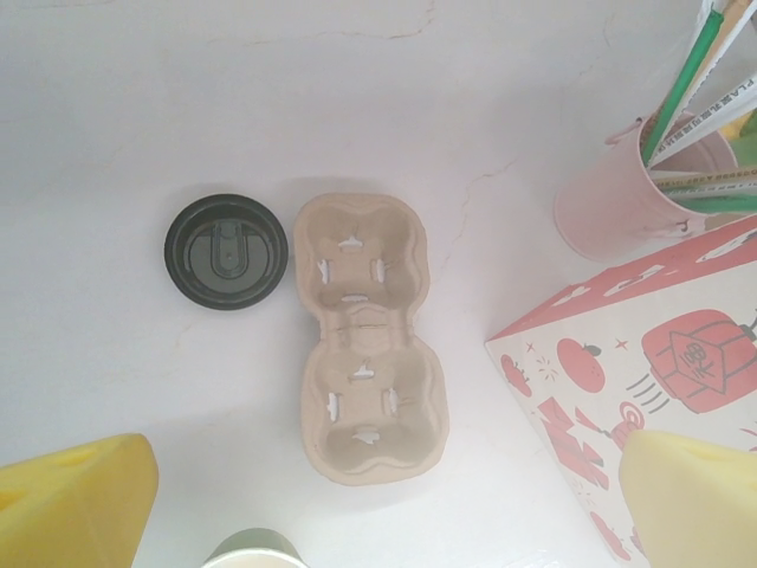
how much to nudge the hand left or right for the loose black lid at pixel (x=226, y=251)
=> With respect to the gripper tips, the lateral displacement of the loose black lid at pixel (x=226, y=251) is 12.4 cm to the left.
